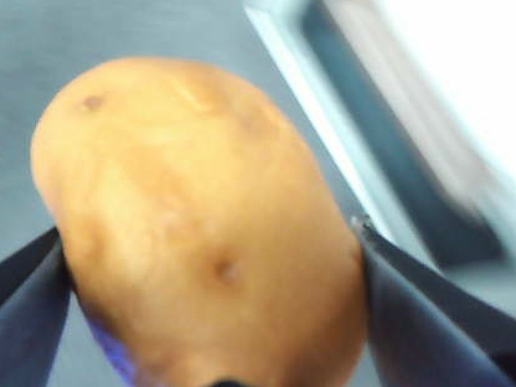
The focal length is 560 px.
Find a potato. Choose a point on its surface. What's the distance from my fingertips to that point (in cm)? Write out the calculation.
Where the fingertips would meet: at (220, 236), depth ≈ 13.4 cm
Potato: at (215, 254), depth ≈ 8.9 cm
Forward = object depth - fingertip depth = 8.9 - 13.4 = -4.5 cm
Right of the fingertips ≈ -0.1 cm
Down from the fingertips ≈ -0.6 cm
Straight-line distance = √(forward² + right² + down²) = √((-4.5)² + (-0.1)² + (-0.6)²) = 4.5 cm
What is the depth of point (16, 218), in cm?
42.3
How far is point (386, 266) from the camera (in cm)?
10.9
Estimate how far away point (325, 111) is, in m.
0.455
